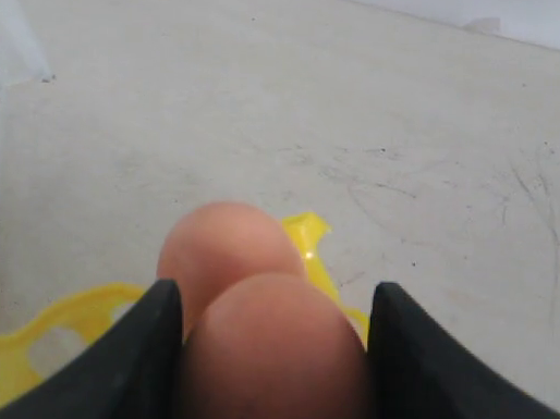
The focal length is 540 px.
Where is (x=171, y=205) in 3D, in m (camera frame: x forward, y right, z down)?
(0.257, -0.052, -0.002)

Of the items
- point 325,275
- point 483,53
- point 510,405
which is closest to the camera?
point 510,405

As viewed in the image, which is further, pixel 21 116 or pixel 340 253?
pixel 21 116

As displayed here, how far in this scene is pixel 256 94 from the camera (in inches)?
12.20

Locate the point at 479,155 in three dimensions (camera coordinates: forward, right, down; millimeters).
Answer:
(245, 91, -25)

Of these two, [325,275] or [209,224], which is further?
[325,275]

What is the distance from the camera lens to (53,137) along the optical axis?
314 mm

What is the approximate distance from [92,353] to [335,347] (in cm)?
4.1

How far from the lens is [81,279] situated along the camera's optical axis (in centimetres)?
23.4

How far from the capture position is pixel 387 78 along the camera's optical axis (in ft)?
0.98

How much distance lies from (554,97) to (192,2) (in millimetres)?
273

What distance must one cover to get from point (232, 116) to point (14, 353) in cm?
17.0

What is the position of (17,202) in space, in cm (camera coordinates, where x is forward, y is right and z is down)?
(27.7, -13.4, -0.4)

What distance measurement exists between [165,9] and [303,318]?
1.212ft

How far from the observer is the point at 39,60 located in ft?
1.19

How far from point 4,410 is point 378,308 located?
68 millimetres

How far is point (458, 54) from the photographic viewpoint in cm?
30.1

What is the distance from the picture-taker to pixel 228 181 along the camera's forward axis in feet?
0.86

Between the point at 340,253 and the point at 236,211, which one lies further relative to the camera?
the point at 340,253

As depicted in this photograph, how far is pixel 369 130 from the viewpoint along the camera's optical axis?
0.27m

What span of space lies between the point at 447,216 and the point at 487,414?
0.16 metres

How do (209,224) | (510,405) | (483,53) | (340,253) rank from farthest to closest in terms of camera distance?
(483,53), (340,253), (209,224), (510,405)

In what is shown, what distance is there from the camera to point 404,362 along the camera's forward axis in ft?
0.31
